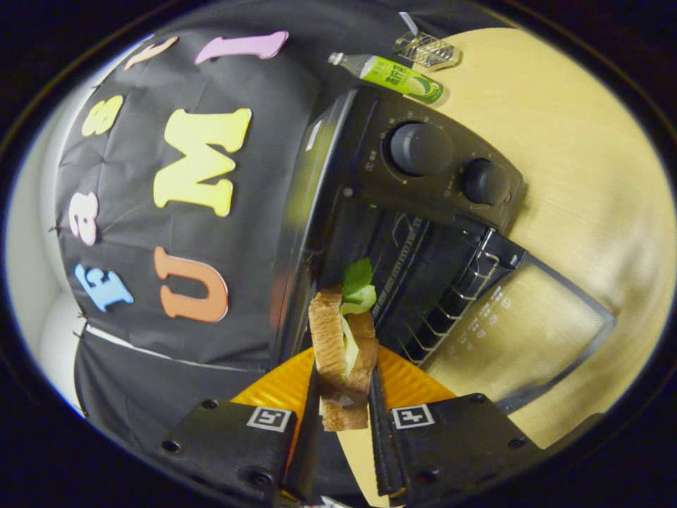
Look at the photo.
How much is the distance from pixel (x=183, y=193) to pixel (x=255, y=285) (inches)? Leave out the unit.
16.6

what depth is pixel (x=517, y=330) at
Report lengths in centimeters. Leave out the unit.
15.6

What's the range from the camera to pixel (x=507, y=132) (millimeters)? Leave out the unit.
176

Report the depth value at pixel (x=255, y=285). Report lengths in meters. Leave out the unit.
0.729

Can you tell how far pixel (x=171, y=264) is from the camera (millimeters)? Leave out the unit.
658

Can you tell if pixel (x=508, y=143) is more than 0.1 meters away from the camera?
yes

